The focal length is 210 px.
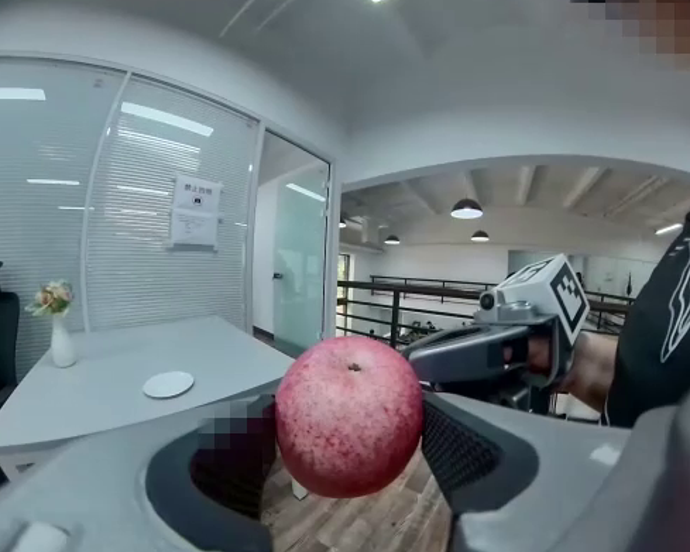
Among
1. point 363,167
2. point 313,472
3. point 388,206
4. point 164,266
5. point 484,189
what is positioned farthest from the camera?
point 388,206

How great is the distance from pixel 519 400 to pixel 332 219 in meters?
2.435

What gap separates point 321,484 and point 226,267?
168.5cm

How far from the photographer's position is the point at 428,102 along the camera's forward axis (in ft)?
6.068

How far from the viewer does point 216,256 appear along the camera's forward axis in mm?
1446

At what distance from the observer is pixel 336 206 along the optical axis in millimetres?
2473

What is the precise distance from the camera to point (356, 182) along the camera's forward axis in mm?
2428

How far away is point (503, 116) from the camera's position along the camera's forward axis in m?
1.373

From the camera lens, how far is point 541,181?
10.091 feet

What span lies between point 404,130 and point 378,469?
103.89 inches

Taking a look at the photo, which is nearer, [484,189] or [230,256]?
[230,256]

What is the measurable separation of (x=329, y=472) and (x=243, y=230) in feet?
5.867

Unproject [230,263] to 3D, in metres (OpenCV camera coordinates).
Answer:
(-0.869, -0.104, 1.532)

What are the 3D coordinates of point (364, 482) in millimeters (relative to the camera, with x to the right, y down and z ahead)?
(8, 98, 75)

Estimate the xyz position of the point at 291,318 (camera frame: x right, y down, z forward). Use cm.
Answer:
(-69.0, 53.7, 265.7)

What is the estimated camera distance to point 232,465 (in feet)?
0.203

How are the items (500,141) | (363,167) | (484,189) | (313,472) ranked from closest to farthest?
(313,472)
(500,141)
(363,167)
(484,189)

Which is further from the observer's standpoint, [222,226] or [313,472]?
[222,226]

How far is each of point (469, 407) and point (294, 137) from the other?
2433 millimetres

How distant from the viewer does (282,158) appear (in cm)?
202.9

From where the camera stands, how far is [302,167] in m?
2.267

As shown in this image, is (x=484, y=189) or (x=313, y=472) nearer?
(x=313, y=472)

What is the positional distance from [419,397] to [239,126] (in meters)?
2.129
